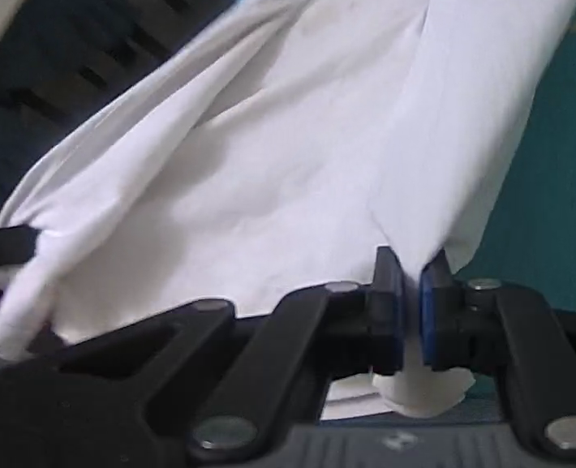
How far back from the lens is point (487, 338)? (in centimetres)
9.3
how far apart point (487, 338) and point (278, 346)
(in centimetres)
3.5
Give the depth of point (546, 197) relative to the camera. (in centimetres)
33.6
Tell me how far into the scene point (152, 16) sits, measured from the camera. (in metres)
1.749
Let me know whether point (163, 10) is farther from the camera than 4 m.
no
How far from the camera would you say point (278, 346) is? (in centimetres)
8.3
